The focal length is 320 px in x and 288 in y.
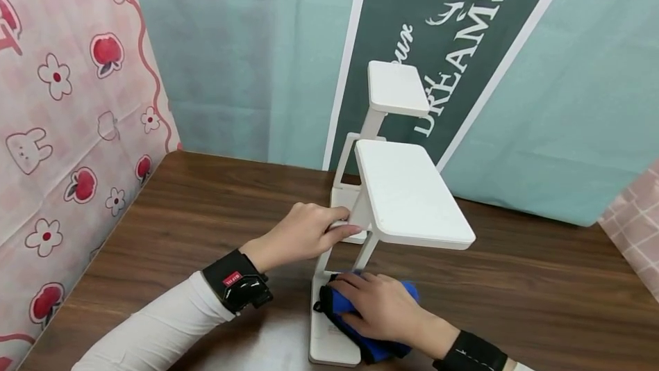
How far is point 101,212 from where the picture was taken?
545 mm

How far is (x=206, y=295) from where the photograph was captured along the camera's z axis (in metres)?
0.34

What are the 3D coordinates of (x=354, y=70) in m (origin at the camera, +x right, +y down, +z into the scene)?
(0.042, -0.227, 0.604)

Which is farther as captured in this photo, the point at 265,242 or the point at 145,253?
the point at 145,253

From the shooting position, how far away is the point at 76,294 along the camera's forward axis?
0.43m

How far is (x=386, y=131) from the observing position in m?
0.61

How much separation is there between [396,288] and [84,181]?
1.747 ft

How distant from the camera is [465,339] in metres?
0.38

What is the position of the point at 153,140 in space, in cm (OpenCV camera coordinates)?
(-39.9, -11.5, 69.3)

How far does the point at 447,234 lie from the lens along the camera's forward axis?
0.781 feet

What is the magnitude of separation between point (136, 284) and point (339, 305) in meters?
0.33

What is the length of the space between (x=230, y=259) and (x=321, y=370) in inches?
8.96

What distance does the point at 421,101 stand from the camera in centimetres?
43.3

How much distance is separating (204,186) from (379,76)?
42.0 centimetres

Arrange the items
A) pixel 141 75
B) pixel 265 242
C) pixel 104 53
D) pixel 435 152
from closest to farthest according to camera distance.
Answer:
pixel 265 242
pixel 104 53
pixel 141 75
pixel 435 152

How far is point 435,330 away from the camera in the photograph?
38.9 centimetres

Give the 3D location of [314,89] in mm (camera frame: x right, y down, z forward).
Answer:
(-30, -202, 630)

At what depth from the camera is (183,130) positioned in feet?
2.28

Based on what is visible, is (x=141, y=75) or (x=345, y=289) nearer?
(x=345, y=289)

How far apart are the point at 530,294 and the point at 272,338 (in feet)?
1.52

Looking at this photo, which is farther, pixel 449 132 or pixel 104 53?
pixel 449 132

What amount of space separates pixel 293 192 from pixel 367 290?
0.33m

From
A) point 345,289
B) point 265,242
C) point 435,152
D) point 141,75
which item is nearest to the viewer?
point 265,242
